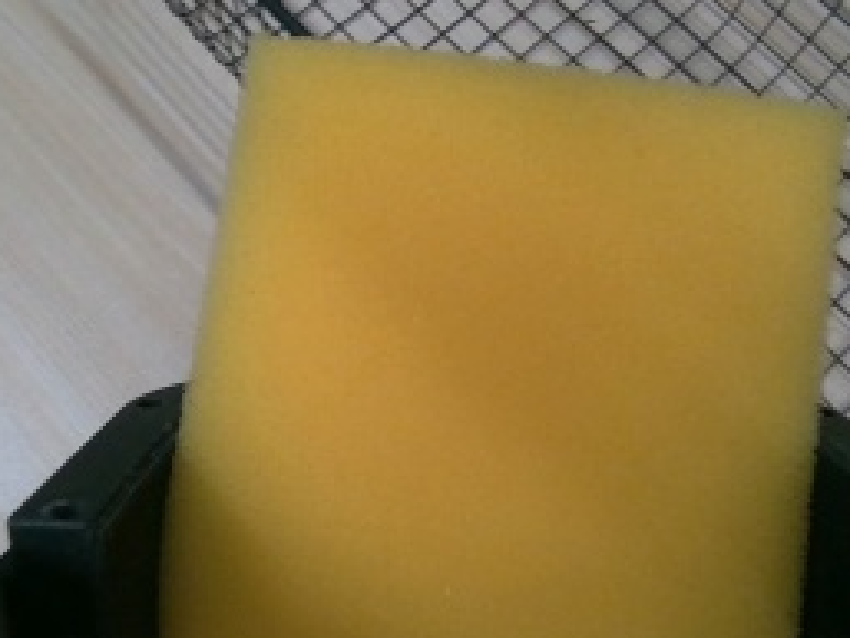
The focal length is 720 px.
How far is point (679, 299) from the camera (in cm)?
6.8
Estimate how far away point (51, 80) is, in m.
0.247
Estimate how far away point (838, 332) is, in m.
0.226
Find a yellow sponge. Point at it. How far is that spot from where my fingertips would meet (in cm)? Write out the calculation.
Where the fingertips would meet: at (455, 425), depth ≈ 11.2 cm
Yellow sponge: at (510, 421), depth ≈ 6.8 cm
Forward = object depth - fingertip depth = 6.8 - 11.2 = -4.4 cm
Right of the fingertips ≈ 0.2 cm
Down from the fingertips ≈ -0.4 cm
Total distance = sqrt(forward^2 + right^2 + down^2) = sqrt((-4.4)^2 + 0.2^2 + (-0.4)^2) = 4.4 cm
